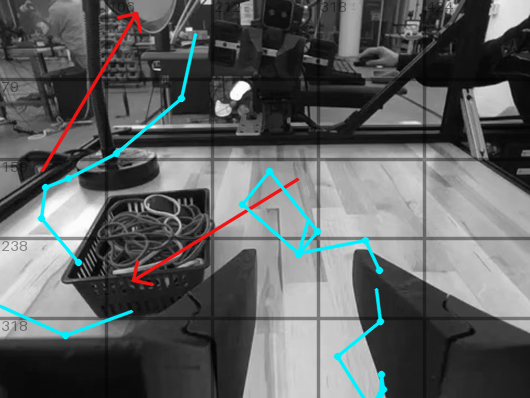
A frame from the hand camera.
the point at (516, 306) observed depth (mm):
254
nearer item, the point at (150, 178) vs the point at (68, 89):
point at (150, 178)
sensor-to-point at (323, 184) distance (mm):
413
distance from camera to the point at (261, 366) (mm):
222
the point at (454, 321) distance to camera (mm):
62
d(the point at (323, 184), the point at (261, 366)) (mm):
236
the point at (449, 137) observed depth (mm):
557
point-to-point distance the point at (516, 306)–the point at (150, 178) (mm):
391
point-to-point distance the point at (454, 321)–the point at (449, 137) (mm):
570
